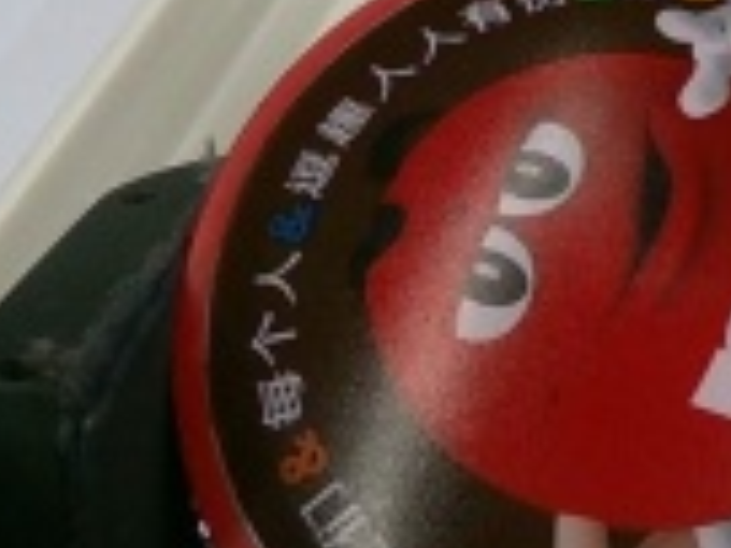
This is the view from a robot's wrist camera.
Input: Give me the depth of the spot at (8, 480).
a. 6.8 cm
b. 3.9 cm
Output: a
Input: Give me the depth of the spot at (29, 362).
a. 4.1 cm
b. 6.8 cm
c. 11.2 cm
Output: b
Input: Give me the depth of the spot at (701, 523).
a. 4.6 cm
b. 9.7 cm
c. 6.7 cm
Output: c
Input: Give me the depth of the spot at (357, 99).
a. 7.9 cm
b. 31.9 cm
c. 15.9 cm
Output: a
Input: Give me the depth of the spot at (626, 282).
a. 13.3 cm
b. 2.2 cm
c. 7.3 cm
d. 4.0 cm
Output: c
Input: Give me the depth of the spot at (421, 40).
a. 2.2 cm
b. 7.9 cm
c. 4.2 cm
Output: b
